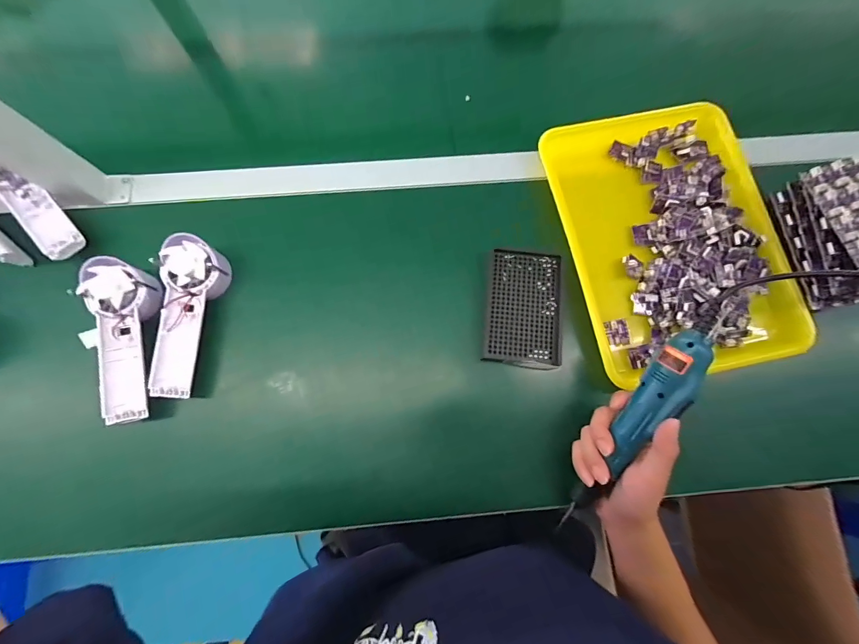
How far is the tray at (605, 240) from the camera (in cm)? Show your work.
Edge pixels: (637, 113), (717, 372)
Physical size across the line of sight ≈ 33.5 cm
Apparent size = √((717 − 637)² + (372 − 113)²) = 271 px
Focal length ≈ 370 px
Depth = focal length × physical size ÷ apparent size = 370 × 33.5 ÷ 271 = 45.7 cm
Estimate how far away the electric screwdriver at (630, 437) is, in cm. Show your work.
Edge pixels: (688, 329), (566, 519)
Physical size across the line of sight ≈ 21.4 cm
Apparent size = √((688 − 566)² + (519 − 329)²) = 226 px
Depth = focal length × physical size ÷ apparent size = 370 × 21.4 ÷ 226 = 35.0 cm
